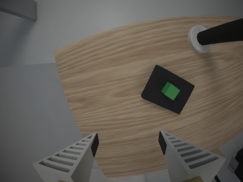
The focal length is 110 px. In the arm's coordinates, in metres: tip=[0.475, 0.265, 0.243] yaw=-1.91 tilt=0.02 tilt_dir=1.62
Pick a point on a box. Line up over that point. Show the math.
Box: pixel (159, 84)
Where the gripper would land: (128, 88)
Gap right in the picture ≈ 0.085 m
Gap up in the picture ≈ 0.015 m
Picture right, in the arm's axes = (cos(yaw), sin(yaw)) = (cos(-1.91), sin(-1.91)) = (-0.333, -0.943)
Picture up, in the arm's axes = (-sin(yaw), cos(yaw)) = (0.943, -0.333)
Move = gap right × picture right + gap up × picture up = 0.085 × (-0.333, -0.943) + 0.015 × (0.943, -0.333) = (-0.014, -0.085) m
New position = tip + move = (0.475, 0.265) + (-0.014, -0.085) = (0.461, 0.180) m
Distance to move = √((-0.014)² + (-0.085)²) = 0.086 m
Already lined up (within 0.02 m)? 0.086 ≥ 0.02, so no
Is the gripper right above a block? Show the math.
Block: pixel (170, 91)
Where the gripper would land: (128, 88)
Gap right in the picture ≈ 0.108 m
Gap up in the picture ≈ 0.003 m
Picture right, in the arm's axes = (cos(yaw), sin(yaw)) = (cos(-1.91), sin(-1.91)) = (-0.333, -0.943)
Picture up, in the arm's axes = (-sin(yaw), cos(yaw)) = (0.943, -0.333)
Move = gap right × picture right + gap up × picture up = 0.108 × (-0.333, -0.943) + 0.003 × (0.943, -0.333) = (-0.033, -0.103) m
New position = tip + move = (0.475, 0.265) + (-0.033, -0.103) = (0.442, 0.162) m
Distance to move = √((-0.033)² + (-0.103)²) = 0.108 m
Lined up (within 0.02 m)? 0.108 ≥ 0.02, so no
